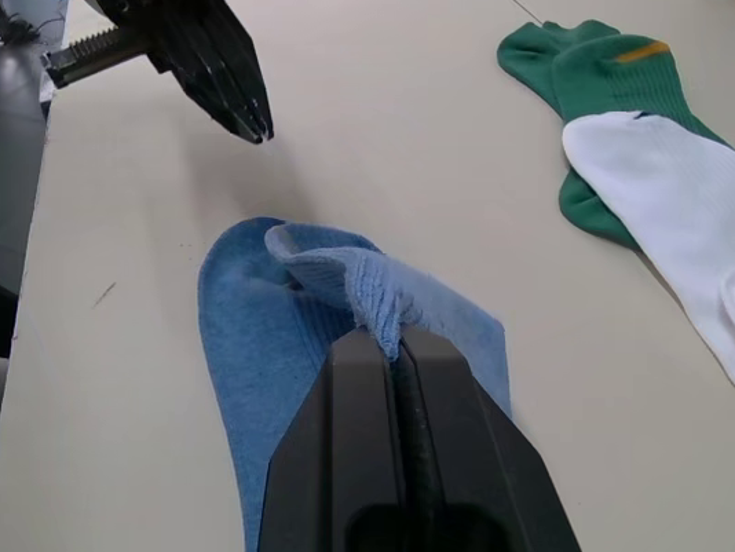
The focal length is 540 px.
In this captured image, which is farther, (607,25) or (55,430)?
(607,25)

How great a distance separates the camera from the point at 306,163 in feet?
1.058

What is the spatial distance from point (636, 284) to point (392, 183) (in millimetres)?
138

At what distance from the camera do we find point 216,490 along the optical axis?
0.195 m

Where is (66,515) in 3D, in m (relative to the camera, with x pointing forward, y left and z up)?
(0.188, 0.111, -0.088)

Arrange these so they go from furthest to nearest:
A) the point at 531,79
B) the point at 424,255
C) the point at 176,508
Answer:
1. the point at 531,79
2. the point at 424,255
3. the point at 176,508

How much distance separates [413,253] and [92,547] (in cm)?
18.8

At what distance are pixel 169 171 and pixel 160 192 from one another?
18mm

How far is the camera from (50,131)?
13.22 inches

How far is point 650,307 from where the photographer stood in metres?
0.257

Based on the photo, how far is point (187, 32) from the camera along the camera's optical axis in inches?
8.38

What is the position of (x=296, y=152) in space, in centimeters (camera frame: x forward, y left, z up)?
(32.9, 4.4, 7.6)

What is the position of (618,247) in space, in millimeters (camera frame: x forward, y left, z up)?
(283, -129, 15)

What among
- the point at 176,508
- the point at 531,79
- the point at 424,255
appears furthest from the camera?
the point at 531,79

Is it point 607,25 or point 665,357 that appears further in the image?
point 607,25

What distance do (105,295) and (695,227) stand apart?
0.293m

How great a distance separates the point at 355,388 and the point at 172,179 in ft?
0.888

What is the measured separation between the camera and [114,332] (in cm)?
23.8

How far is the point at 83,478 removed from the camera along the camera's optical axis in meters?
0.197

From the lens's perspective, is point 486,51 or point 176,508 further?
point 486,51

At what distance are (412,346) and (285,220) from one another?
0.671ft

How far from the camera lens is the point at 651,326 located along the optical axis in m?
0.250

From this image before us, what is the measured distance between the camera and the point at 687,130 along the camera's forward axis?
0.313 meters
